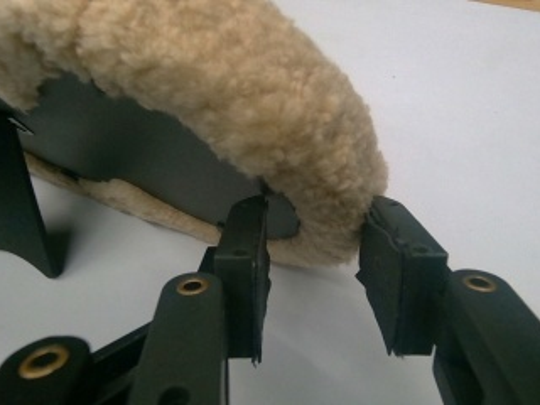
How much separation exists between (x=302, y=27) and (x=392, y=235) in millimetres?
296

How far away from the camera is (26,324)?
157mm

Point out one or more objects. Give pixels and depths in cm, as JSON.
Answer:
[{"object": "strap", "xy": [5, 194], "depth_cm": 16.2}]

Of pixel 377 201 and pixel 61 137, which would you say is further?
pixel 61 137

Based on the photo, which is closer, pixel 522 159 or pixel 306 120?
pixel 306 120

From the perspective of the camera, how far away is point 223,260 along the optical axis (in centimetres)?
7.2

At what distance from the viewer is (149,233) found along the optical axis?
0.185 m

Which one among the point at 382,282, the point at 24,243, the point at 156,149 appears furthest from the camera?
the point at 24,243

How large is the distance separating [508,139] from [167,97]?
212 millimetres

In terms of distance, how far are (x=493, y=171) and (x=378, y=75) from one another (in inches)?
4.46

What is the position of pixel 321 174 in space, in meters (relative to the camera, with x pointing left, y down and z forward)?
(-0.012, -0.006, 0.084)

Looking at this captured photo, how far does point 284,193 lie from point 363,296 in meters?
0.081

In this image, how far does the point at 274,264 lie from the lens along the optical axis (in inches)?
6.52

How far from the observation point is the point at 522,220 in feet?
0.561

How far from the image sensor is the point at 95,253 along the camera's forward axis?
0.588ft

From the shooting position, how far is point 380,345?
0.139m

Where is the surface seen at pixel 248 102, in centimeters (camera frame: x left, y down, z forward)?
(0.4, -2.0, 7.2)

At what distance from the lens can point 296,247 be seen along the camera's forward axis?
126mm
